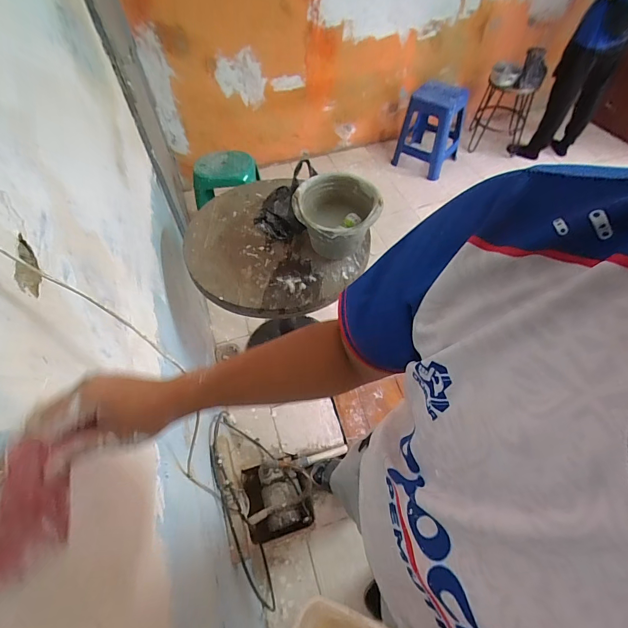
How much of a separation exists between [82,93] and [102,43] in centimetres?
55.6

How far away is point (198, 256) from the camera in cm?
113.3

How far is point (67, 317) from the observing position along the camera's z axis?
481 millimetres

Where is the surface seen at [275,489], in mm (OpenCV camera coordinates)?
(-148, 682, 1428)

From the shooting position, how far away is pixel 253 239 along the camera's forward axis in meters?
1.180

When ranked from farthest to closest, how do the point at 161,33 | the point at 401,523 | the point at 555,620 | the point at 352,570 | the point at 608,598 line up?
the point at 161,33 > the point at 352,570 > the point at 401,523 > the point at 555,620 > the point at 608,598

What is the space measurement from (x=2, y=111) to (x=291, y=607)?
1469 mm

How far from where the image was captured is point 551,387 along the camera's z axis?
0.651 feet

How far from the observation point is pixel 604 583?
17.7 centimetres

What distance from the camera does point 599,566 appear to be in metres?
0.177

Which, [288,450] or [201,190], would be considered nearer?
[288,450]

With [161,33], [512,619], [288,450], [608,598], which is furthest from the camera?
[161,33]

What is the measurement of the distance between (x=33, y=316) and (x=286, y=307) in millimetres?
667

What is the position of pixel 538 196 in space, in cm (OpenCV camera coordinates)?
(13.9, -7.3, 22.7)

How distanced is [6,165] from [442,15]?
2652 mm

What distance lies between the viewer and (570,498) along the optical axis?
185mm

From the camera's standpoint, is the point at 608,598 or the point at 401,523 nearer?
the point at 608,598

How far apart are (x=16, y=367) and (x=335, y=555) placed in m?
1.282

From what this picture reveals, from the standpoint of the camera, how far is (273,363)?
0.439 metres

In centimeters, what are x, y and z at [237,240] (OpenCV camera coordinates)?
(-24.5, -23.4, 117.7)

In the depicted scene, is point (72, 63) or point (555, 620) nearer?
point (555, 620)

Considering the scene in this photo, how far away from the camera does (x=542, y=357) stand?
8.04 inches

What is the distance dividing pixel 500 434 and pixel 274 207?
42.11 inches
